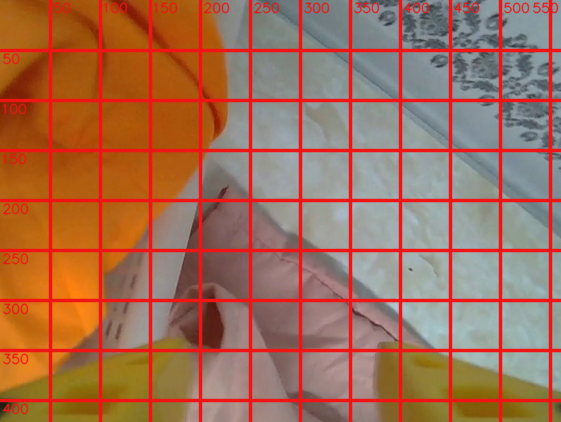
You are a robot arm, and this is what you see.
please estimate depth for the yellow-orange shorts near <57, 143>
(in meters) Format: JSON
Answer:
{"result_m": 0.128}
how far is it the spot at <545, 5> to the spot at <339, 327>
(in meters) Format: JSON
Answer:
{"result_m": 0.267}
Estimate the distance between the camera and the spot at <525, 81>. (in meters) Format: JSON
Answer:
{"result_m": 0.338}
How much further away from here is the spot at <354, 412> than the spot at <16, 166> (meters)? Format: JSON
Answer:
{"result_m": 0.179}
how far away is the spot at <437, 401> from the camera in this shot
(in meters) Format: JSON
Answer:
{"result_m": 0.066}
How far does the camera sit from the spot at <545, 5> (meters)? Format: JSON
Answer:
{"result_m": 0.280}
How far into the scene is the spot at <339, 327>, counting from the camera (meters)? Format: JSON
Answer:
{"result_m": 0.306}
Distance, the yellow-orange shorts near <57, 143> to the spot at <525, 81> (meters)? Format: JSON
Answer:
{"result_m": 0.354}
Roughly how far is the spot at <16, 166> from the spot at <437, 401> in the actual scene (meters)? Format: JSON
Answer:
{"result_m": 0.125}
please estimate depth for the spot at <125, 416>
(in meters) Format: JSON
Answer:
{"result_m": 0.061}
